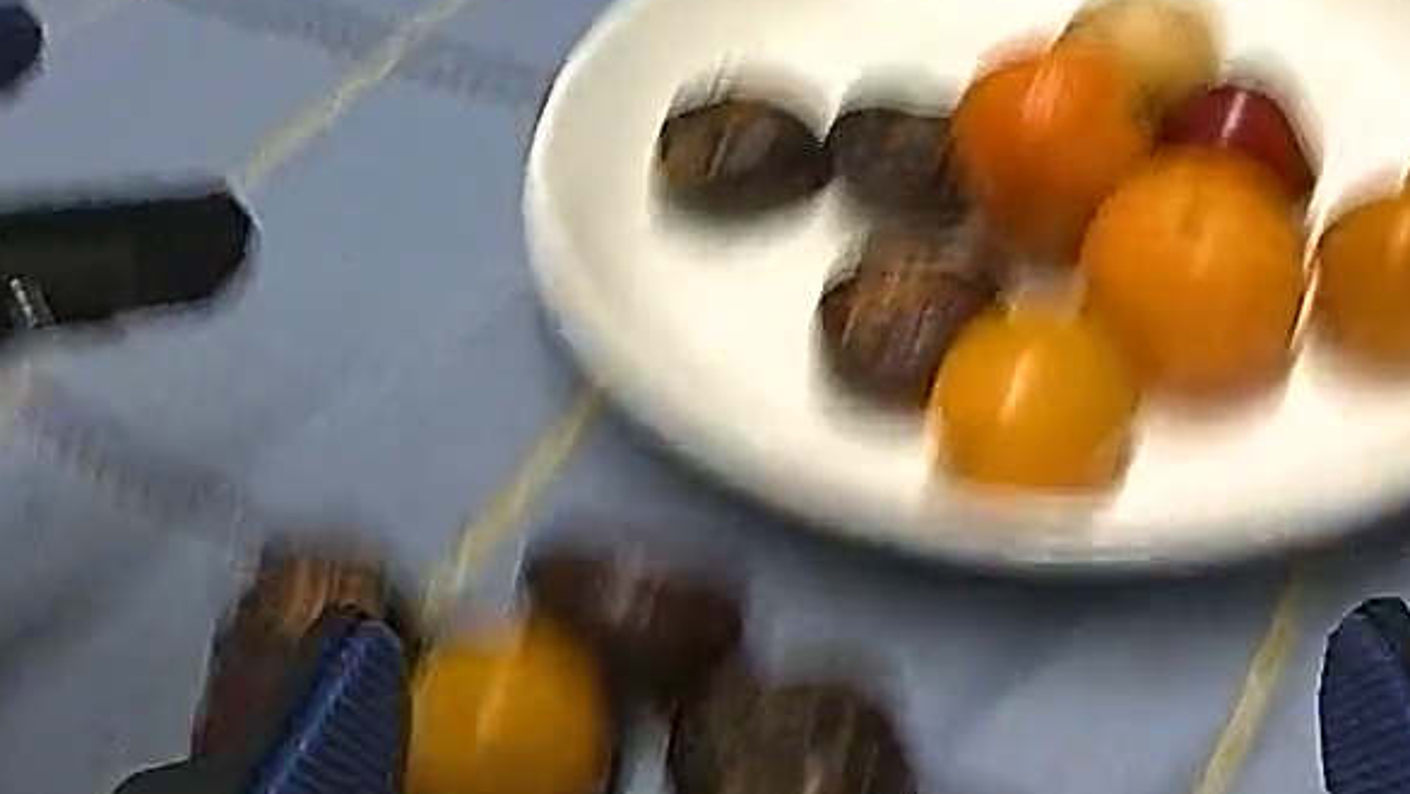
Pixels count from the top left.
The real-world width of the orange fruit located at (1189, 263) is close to 4.4 centimetres.
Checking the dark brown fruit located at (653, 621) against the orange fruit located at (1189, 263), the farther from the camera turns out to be the orange fruit.
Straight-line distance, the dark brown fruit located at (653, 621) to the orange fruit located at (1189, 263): 12.0 centimetres.
